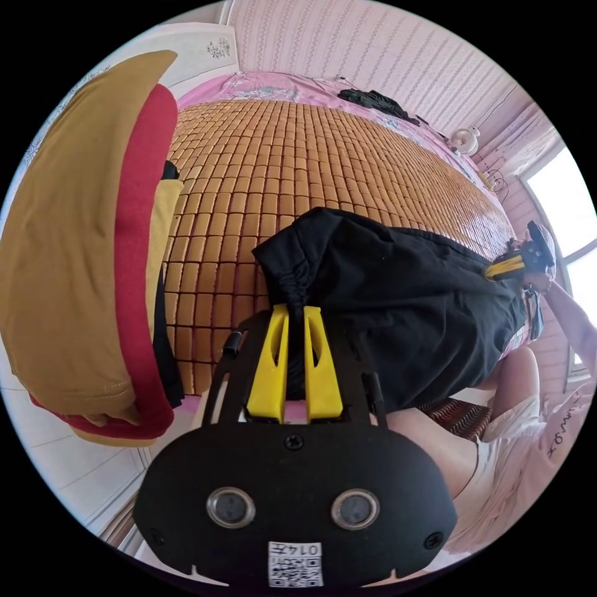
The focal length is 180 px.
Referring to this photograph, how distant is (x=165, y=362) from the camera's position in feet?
0.65

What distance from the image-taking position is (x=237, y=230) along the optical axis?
278mm

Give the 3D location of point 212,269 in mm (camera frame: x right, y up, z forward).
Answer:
(-141, 57, 257)

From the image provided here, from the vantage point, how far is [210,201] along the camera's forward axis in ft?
0.92

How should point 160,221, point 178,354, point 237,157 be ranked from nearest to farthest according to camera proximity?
point 160,221 < point 178,354 < point 237,157

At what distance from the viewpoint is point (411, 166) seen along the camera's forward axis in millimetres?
451

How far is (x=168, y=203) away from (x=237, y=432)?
0.830ft

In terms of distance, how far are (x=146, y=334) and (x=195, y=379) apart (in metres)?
0.12

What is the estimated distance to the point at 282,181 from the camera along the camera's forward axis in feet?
1.04

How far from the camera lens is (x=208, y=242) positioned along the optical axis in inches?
10.40

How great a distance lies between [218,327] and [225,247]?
0.13 meters

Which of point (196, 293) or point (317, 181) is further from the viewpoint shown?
point (317, 181)

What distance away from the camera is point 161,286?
0.645 feet

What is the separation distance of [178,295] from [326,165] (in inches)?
17.39

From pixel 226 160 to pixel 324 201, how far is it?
10.43 inches

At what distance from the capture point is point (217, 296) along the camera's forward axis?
0.823ft

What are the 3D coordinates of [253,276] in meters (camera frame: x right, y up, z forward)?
(-0.075, 0.045, 0.267)

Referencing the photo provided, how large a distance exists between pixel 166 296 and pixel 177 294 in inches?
0.80

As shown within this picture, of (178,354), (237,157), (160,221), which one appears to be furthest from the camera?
(237,157)

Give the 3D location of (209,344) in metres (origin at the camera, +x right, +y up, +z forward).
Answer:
(-0.136, -0.058, 0.235)

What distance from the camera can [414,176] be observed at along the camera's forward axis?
1.423ft

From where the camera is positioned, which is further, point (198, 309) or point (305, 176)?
point (305, 176)

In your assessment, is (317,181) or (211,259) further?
(317,181)
